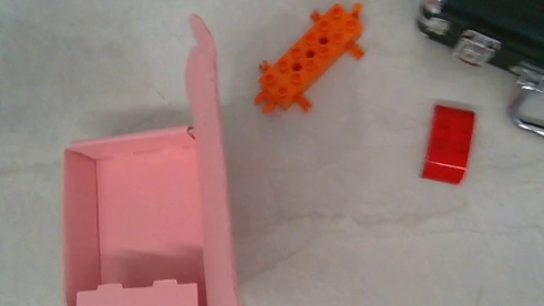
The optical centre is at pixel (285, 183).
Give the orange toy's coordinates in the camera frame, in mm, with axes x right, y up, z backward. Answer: (22, 107, -371)
